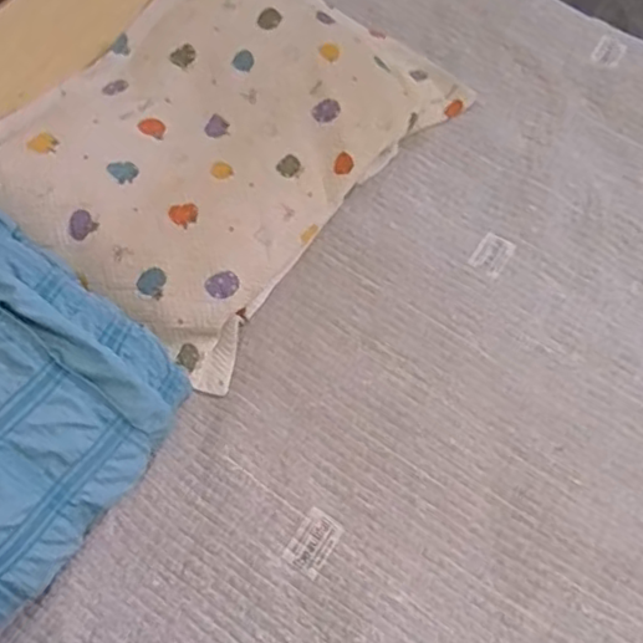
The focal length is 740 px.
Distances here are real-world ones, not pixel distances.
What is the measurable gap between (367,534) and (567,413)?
329 millimetres

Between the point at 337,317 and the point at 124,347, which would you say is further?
the point at 337,317

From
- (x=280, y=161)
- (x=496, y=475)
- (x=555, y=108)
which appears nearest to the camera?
(x=496, y=475)

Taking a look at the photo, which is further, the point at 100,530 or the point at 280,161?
the point at 280,161

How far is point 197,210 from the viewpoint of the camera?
1043 millimetres

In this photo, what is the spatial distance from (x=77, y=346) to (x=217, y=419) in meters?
0.23

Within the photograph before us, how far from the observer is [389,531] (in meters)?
0.94

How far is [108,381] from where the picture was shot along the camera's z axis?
0.82 meters

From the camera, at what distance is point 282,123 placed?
45.80 inches

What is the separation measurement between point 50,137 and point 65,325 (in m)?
0.37

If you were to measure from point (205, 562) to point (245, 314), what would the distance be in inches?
13.41

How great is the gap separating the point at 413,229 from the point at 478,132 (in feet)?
0.78

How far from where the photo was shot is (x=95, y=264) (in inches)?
38.40

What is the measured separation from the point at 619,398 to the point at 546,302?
6.55 inches

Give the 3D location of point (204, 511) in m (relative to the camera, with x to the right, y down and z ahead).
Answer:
(-0.145, 0.235, 0.905)

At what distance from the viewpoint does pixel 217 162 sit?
3.616 ft

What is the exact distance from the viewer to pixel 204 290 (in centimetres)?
99.6

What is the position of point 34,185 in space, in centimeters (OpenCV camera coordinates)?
(-39.5, -18.7, 98.6)

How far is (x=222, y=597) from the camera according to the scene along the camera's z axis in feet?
2.85

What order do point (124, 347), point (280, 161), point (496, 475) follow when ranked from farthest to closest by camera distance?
1. point (280, 161)
2. point (496, 475)
3. point (124, 347)

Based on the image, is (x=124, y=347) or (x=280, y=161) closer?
(x=124, y=347)

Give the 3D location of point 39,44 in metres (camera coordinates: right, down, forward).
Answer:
(-0.408, -0.401, 1.038)

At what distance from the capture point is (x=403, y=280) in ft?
3.64
